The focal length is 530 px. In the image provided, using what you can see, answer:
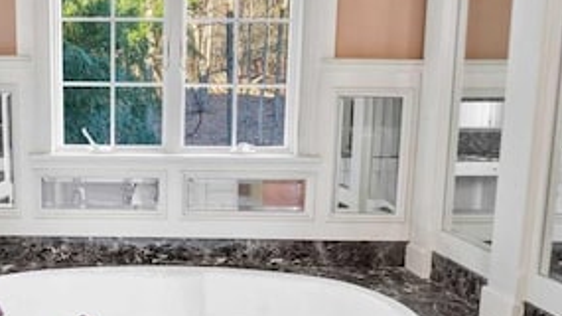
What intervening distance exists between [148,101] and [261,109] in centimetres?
52

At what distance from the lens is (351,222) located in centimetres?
252

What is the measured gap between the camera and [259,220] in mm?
2455

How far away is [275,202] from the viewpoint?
2475 mm

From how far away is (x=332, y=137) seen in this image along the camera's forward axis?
247 centimetres

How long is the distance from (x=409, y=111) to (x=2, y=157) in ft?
5.94

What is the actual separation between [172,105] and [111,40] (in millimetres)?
403

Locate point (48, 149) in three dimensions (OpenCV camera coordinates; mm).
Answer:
(-1050, -40, 2249)

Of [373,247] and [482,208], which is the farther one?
[373,247]

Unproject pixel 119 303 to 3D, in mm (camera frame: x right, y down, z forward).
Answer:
(-696, 621, 2190)

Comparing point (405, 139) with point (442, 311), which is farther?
point (405, 139)

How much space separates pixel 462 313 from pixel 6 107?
6.56 ft

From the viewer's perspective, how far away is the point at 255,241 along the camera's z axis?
8.10ft

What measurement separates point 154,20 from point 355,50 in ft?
2.94

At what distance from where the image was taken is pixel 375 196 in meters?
2.55

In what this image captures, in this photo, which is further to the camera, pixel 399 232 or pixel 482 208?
pixel 399 232

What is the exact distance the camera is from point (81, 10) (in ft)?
7.46

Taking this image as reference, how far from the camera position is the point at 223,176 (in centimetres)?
241

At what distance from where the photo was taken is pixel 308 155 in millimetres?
2479

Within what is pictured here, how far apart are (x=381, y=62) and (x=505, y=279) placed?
39.5 inches

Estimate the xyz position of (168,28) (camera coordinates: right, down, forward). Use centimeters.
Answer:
(-51, -57, 232)
